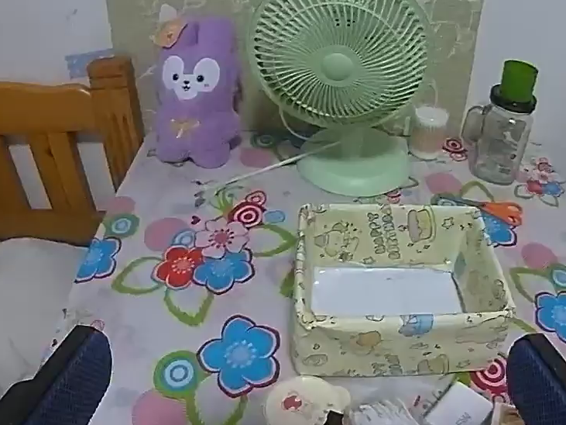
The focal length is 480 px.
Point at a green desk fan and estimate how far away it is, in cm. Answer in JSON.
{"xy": [337, 34], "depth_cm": 49.0}
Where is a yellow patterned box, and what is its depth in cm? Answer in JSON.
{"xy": [354, 237], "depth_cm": 51.7}
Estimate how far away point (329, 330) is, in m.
0.380
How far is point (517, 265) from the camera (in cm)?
56.2
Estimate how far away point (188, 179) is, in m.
0.695
